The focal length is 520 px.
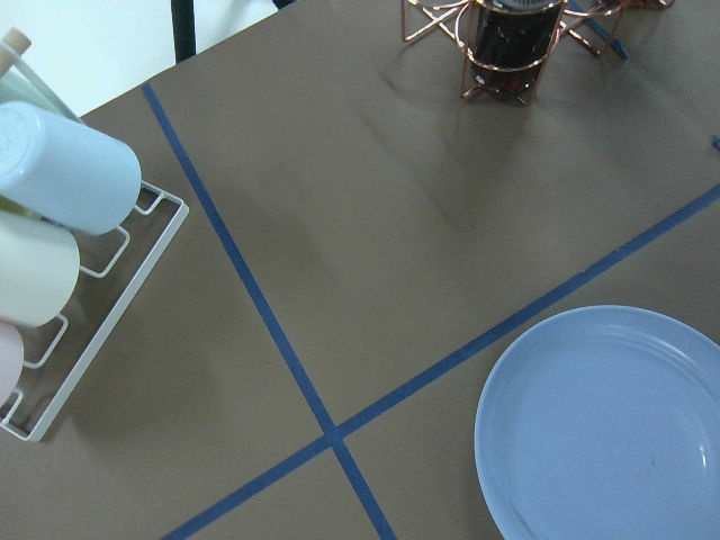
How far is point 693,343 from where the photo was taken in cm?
37.7

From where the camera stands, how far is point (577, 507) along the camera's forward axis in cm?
35.9

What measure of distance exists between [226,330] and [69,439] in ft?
0.486

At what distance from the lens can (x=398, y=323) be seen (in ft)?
1.369

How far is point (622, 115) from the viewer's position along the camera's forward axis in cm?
45.9

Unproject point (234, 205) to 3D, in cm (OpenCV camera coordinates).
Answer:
(-11.3, -6.1, 46.8)

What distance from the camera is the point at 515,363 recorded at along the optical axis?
384 mm

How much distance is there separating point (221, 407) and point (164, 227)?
170 millimetres

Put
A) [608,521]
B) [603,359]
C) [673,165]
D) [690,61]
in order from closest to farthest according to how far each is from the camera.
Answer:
[608,521]
[603,359]
[673,165]
[690,61]

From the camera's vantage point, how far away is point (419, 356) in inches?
16.05

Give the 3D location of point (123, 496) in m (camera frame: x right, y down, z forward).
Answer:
(-0.179, 0.169, 0.393)

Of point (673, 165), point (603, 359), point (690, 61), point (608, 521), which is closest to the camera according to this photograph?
point (608, 521)

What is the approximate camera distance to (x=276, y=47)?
526 mm

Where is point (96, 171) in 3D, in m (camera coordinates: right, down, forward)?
(-0.178, -0.068, 0.352)

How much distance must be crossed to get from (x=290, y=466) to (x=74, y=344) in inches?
8.29

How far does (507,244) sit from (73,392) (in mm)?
374

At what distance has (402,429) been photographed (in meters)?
0.391

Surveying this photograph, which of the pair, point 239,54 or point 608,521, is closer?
point 608,521

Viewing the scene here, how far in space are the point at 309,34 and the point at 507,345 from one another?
362mm

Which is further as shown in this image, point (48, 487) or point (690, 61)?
point (690, 61)

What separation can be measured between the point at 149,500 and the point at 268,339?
0.147 metres

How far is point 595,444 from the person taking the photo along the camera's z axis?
0.372 metres

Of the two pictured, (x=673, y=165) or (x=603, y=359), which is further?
(x=673, y=165)
